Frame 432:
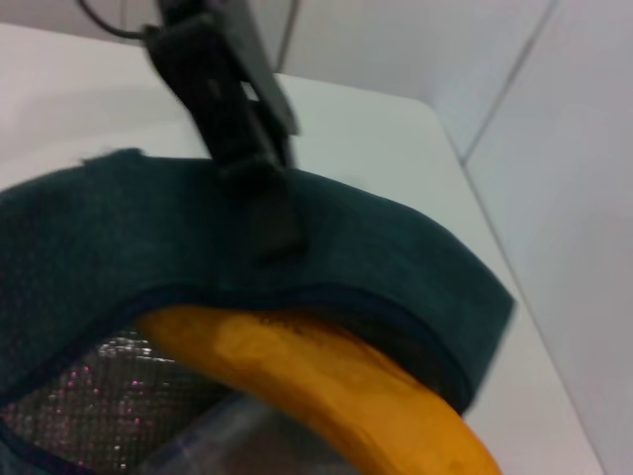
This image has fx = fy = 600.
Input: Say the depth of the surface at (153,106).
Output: The camera depth at the surface at (153,106) is 60.1 cm.
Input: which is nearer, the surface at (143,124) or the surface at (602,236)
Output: Of the surface at (143,124) and the surface at (602,236), the shallower in depth is the surface at (602,236).
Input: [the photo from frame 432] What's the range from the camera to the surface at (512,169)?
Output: The distance from the camera to the surface at (512,169) is 54.0 cm.
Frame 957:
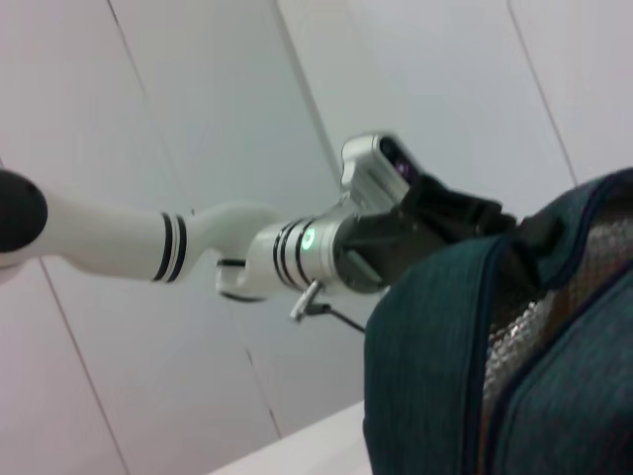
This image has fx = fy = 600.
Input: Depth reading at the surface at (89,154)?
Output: Relative to the camera, the surface at (89,154) sits at a depth of 133.6 cm.
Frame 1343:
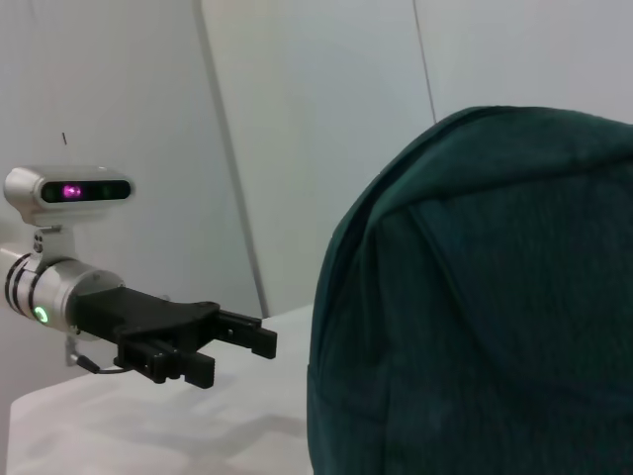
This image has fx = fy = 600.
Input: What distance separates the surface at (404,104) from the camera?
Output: The estimated depth of the surface at (404,104) from the camera is 77.4 cm.
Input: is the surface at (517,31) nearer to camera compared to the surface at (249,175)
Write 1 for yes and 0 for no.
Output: 1
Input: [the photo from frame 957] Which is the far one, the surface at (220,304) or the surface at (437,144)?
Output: Of the surface at (220,304) and the surface at (437,144), the one sitting further away is the surface at (220,304).
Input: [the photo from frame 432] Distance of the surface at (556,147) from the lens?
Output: Measured from the camera, the surface at (556,147) is 48.9 cm away.
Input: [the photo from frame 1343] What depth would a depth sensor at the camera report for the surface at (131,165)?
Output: Looking through the camera, the surface at (131,165) is about 133.6 cm away.
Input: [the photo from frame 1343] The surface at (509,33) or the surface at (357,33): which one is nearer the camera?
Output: Out of the surface at (509,33) and the surface at (357,33), closest to the camera is the surface at (509,33).
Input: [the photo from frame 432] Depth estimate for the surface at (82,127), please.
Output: The surface at (82,127) lies at roughly 55.6 cm from the camera.
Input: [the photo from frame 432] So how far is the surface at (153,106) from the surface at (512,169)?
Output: The distance from the surface at (153,106) to the surface at (512,169) is 35.1 cm.
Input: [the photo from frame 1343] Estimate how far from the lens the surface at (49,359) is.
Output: The picture puts the surface at (49,359) at a depth of 131.8 cm.
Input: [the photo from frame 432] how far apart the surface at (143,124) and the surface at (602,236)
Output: The surface at (143,124) and the surface at (602,236) are 41.7 cm apart.
